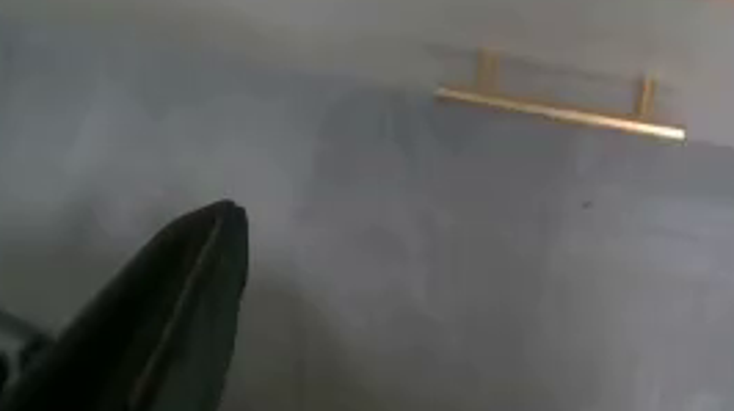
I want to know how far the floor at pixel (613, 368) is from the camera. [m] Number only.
0.659

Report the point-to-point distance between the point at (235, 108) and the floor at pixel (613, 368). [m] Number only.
0.356

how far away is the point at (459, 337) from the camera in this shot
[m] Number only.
0.687

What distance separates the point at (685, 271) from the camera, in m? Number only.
0.655

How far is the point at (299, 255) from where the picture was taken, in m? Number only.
0.718

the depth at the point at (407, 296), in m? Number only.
0.698

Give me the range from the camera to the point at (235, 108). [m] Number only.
0.743

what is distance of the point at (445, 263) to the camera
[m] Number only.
0.694

